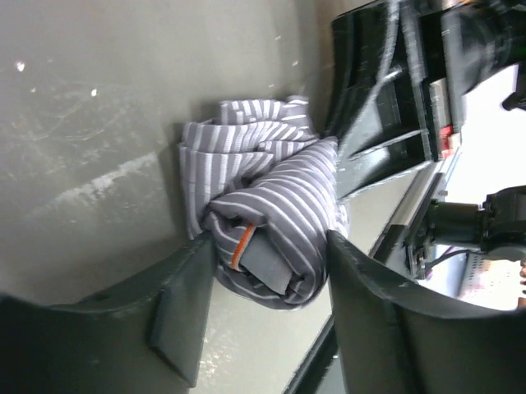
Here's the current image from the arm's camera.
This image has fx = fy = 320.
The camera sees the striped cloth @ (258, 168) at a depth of 6 inches.
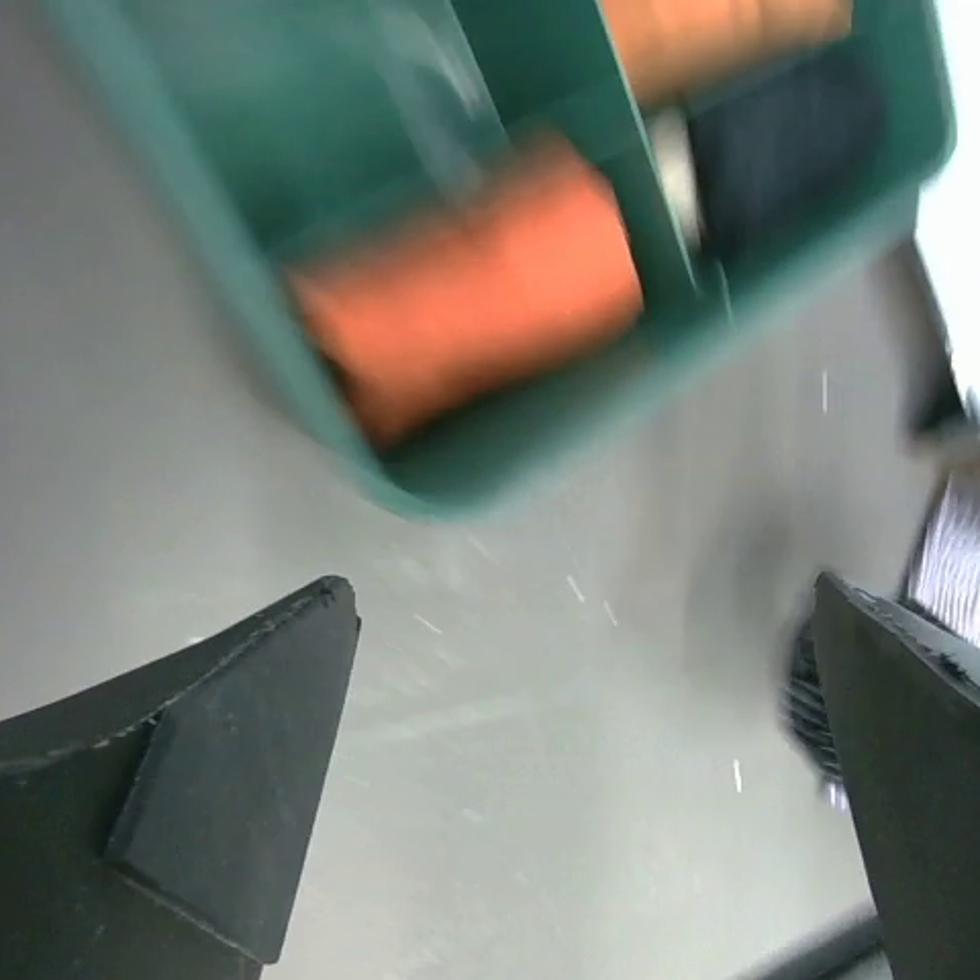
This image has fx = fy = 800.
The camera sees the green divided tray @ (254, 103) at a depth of 9 inches.
